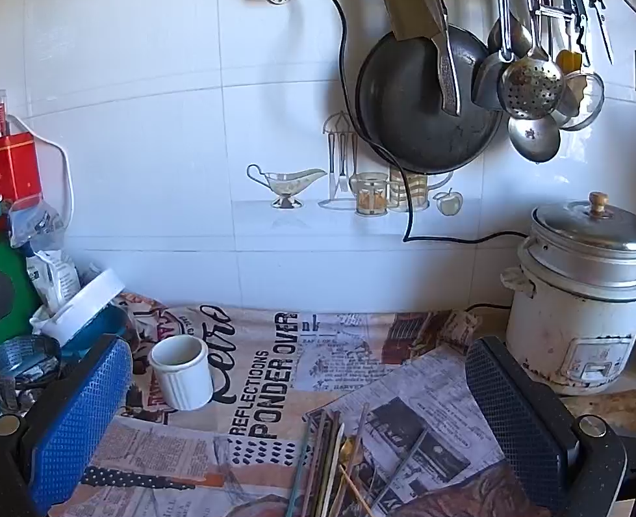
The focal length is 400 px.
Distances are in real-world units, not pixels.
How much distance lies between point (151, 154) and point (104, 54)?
8.48 inches

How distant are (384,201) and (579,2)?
19.12 inches

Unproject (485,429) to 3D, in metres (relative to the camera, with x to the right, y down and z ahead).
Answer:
(0.249, 0.255, 0.519)

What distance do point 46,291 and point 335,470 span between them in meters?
0.545

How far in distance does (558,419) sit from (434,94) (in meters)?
0.539

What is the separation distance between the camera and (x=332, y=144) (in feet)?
2.107

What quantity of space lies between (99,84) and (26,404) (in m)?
0.577

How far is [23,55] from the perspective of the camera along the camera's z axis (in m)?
0.578

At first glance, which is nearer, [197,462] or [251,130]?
[197,462]

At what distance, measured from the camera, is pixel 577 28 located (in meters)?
0.449

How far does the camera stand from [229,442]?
1.709 ft

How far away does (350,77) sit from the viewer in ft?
1.952

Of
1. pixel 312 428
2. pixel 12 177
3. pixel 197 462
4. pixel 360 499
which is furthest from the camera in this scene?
pixel 12 177

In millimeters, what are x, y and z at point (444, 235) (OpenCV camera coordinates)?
(228, -40, 695)

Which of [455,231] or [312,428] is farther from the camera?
[455,231]

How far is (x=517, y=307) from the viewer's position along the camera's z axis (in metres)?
0.608

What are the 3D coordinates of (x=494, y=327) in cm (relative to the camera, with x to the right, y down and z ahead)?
(34.0, 13.6, 71.2)

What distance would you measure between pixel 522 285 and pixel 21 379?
0.815 m

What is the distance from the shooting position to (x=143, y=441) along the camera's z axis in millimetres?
507

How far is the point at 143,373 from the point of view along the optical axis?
25.64 inches

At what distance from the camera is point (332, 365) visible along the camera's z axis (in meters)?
0.689

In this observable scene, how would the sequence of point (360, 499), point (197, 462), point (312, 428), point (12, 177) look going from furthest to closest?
point (12, 177), point (312, 428), point (197, 462), point (360, 499)

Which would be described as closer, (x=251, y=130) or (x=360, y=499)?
(x=360, y=499)
